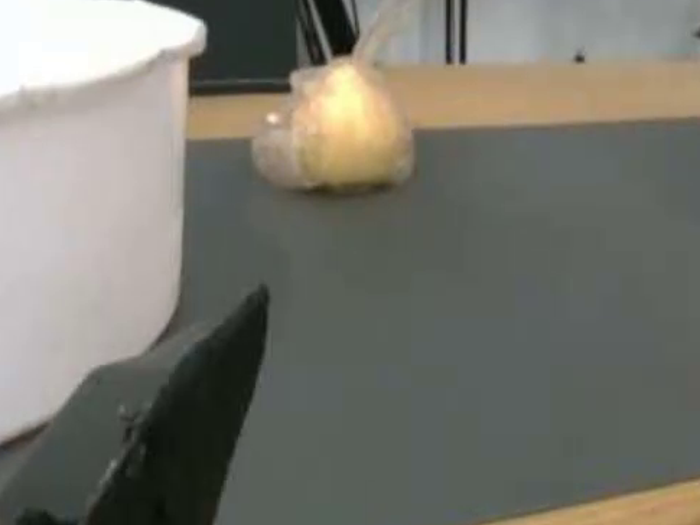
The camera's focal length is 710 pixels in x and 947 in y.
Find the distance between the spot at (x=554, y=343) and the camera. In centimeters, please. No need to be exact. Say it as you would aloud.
thirty centimetres
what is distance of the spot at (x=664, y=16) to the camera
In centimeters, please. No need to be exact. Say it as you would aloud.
three hundred fifteen centimetres
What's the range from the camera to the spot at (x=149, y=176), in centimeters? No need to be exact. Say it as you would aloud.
twenty-eight centimetres
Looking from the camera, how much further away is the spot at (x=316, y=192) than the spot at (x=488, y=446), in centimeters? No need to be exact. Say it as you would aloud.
twenty-two centimetres
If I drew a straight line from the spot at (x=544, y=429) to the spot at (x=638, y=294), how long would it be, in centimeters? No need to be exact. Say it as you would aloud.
twelve centimetres
